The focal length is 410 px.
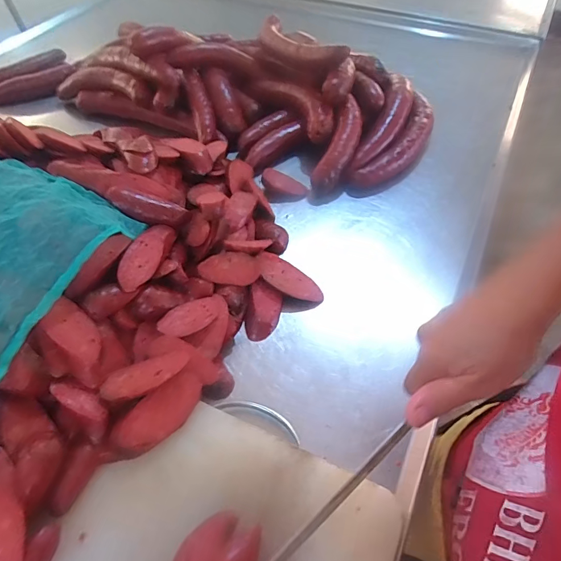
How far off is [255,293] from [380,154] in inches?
12.36

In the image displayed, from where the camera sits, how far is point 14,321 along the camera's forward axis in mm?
341

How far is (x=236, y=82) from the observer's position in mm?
739

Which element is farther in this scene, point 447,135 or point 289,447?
point 447,135

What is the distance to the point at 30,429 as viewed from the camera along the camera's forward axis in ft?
1.152

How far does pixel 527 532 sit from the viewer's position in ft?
0.728

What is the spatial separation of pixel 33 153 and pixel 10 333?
0.804 ft

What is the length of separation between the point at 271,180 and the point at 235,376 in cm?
30.9

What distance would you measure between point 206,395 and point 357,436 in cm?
15.6

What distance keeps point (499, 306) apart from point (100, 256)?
35.3cm

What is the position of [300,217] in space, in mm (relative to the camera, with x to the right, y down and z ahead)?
(29, -92, 597)

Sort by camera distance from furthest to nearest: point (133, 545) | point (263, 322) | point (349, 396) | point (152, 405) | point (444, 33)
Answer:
1. point (444, 33)
2. point (263, 322)
3. point (349, 396)
4. point (152, 405)
5. point (133, 545)

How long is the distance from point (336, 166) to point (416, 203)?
0.423 feet

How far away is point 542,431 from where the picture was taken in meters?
0.255

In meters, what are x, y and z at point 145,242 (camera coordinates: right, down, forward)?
(-0.141, -0.040, 0.430)

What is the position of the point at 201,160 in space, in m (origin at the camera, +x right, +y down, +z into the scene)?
(-0.106, -0.161, 0.552)

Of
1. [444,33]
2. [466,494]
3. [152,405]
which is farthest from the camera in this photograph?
[444,33]

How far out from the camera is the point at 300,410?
1.351ft

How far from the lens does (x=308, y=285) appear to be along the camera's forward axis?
0.496 meters

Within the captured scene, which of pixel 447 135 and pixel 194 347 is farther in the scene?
pixel 447 135

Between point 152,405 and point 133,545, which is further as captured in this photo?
point 152,405

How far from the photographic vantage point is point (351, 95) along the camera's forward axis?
2.236 feet

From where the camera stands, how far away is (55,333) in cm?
36.7
